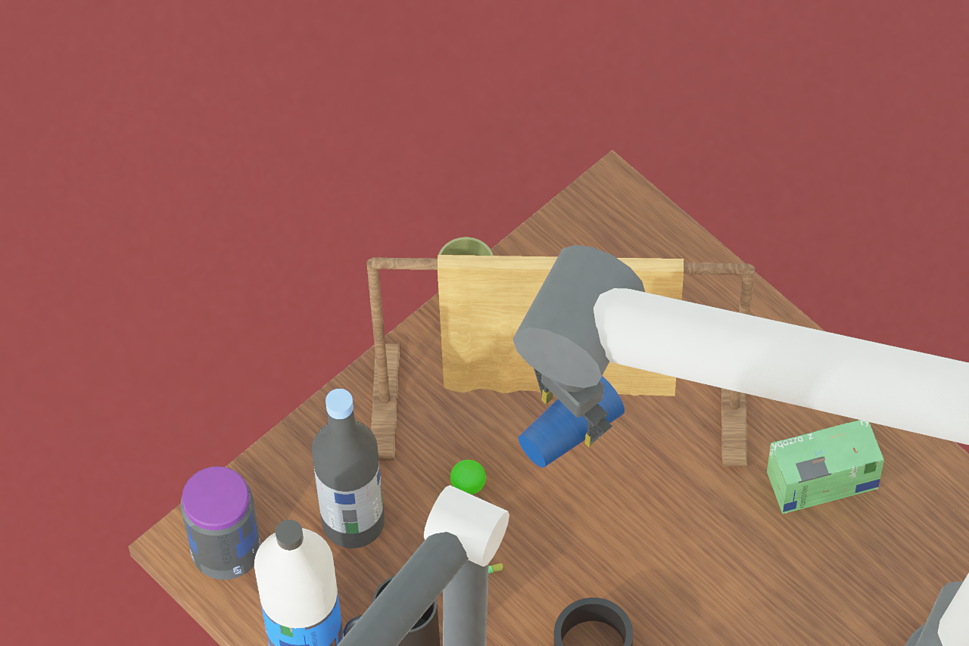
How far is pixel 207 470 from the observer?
363.8cm

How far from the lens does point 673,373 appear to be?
3.256m

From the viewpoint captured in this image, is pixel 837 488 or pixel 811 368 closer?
pixel 811 368

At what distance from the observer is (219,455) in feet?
15.659

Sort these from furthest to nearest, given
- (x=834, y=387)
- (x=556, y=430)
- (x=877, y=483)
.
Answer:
(x=877, y=483), (x=556, y=430), (x=834, y=387)

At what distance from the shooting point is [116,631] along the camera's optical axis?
462.8cm

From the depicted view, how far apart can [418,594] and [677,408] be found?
2.941 feet

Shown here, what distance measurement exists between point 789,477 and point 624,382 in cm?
22.8

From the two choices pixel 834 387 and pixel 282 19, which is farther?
pixel 282 19

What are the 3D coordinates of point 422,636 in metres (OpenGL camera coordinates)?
(-0.071, -0.361, -3.590)

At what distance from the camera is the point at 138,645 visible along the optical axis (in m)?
4.616

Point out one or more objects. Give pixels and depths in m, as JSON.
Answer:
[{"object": "jar", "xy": [220, 523], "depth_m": 3.603}]

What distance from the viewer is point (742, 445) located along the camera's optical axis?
379.3 centimetres

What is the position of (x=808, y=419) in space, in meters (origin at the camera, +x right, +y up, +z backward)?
(0.396, -0.118, -3.823)

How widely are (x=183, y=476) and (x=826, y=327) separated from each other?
3.360 ft

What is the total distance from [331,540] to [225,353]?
1.157 metres

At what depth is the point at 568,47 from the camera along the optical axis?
514.4 cm

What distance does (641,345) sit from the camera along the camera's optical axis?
3.252 meters
